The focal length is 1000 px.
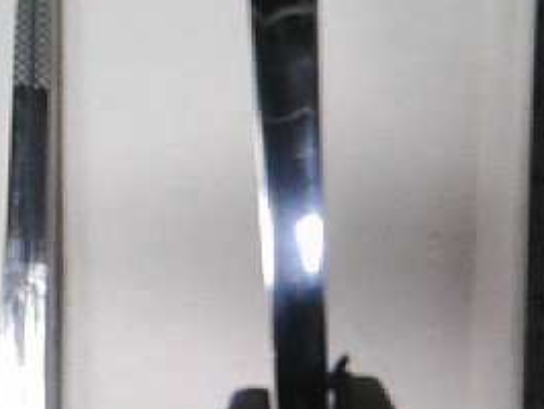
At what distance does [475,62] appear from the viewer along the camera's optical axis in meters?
0.189

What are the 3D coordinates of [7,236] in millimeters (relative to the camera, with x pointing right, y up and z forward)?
(-54, -6, 208)

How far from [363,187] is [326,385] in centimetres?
9.0

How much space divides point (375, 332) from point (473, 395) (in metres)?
0.022

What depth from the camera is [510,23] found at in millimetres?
180

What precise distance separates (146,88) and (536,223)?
0.266 feet

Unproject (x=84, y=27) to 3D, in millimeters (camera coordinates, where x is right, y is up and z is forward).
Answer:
(-38, 36, 204)

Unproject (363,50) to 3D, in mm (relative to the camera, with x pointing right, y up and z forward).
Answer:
(18, 30, 194)

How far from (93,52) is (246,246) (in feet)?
0.165

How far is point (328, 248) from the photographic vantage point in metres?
0.196

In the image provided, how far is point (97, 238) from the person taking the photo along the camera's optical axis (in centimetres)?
20.6

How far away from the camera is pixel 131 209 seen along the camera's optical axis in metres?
0.205

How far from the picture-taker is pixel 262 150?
4.08 inches

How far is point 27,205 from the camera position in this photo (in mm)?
206

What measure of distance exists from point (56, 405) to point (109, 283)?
0.028 meters

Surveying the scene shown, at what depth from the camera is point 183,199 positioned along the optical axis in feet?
0.664

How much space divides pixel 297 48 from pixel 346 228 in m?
0.101

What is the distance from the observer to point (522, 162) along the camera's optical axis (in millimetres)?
179
